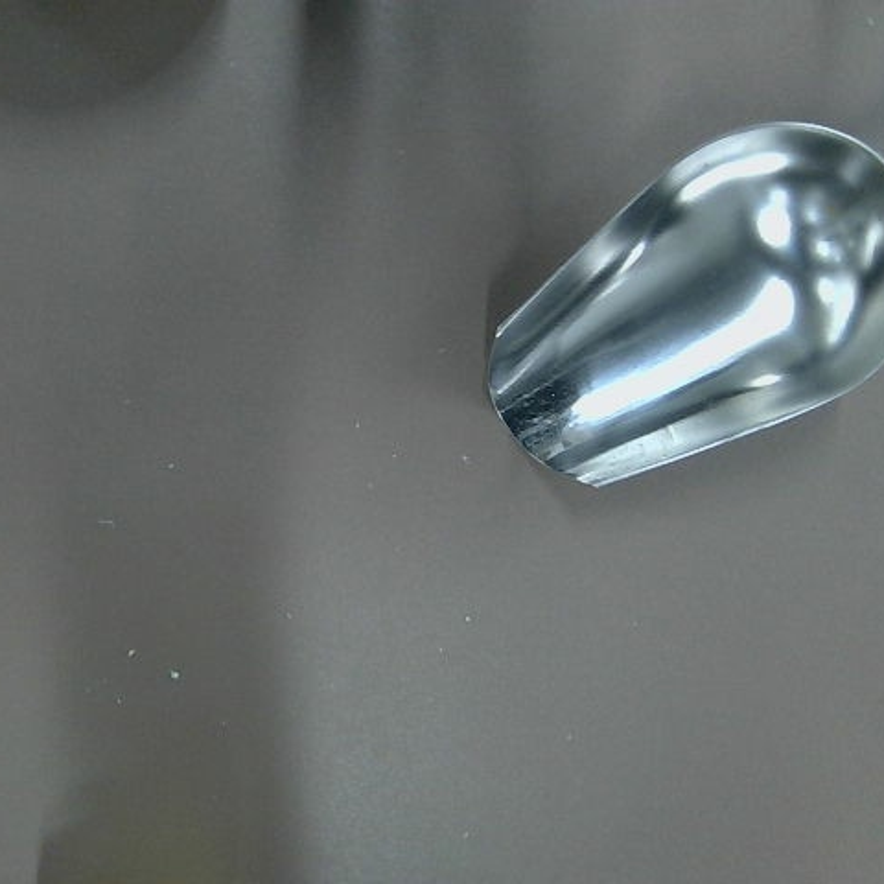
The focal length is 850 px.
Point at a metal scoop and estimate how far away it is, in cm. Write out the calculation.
Position in the image: (752, 286)
Edge pixels: (658, 178), (779, 420)
Apparent size = √((779 - 658)² + (420 - 178)²) = 271 px
Physical size ≈ 9.6 cm
Depth = focal length × physical size / apparent size = 850 × 9.6 / 271 = 30.1 cm
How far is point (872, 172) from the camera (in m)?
0.277
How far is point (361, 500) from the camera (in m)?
0.331
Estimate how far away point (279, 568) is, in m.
0.333
